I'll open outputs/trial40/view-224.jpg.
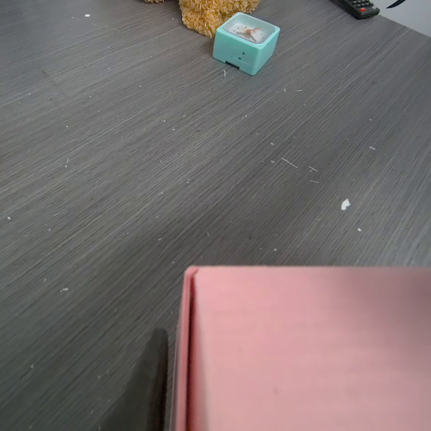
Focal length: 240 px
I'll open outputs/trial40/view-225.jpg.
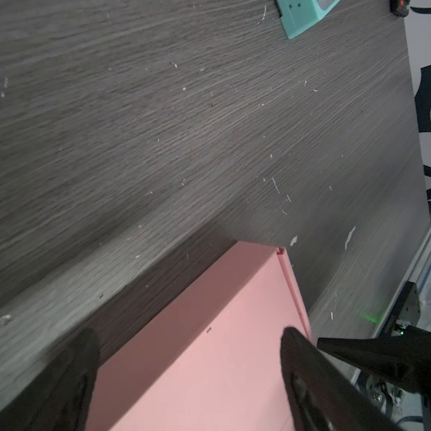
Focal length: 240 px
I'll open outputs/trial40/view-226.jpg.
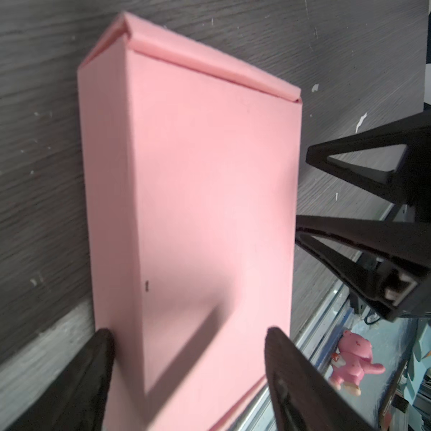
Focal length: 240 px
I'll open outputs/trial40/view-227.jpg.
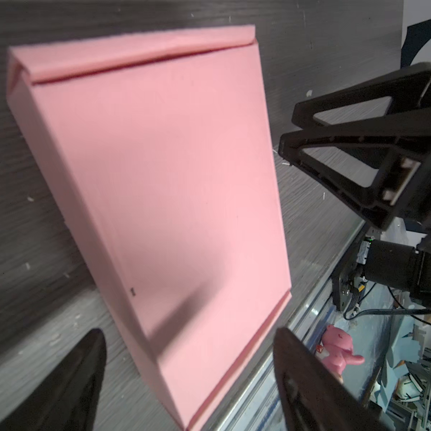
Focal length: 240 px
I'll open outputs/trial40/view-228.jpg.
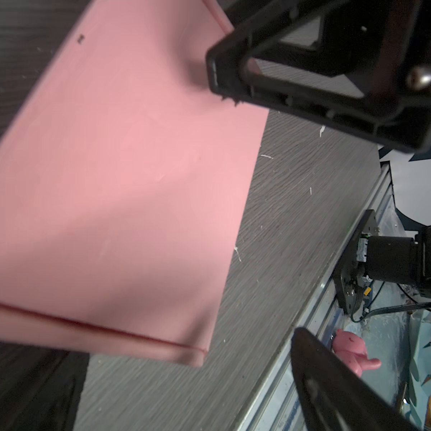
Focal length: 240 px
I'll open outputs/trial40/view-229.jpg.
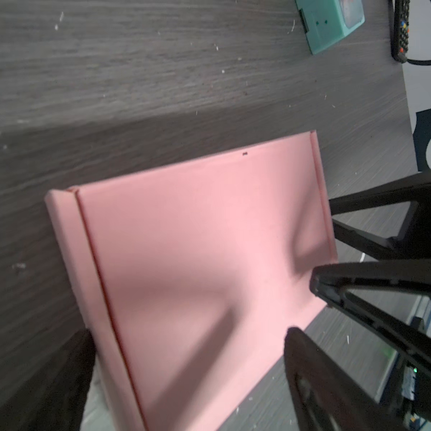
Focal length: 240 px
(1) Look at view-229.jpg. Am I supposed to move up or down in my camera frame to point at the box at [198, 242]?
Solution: up
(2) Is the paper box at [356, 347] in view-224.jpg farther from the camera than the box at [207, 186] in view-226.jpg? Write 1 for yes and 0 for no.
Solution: 0
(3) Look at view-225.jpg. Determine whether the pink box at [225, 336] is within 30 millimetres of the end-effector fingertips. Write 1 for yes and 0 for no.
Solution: 0
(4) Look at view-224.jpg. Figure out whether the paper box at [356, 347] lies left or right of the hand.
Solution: right
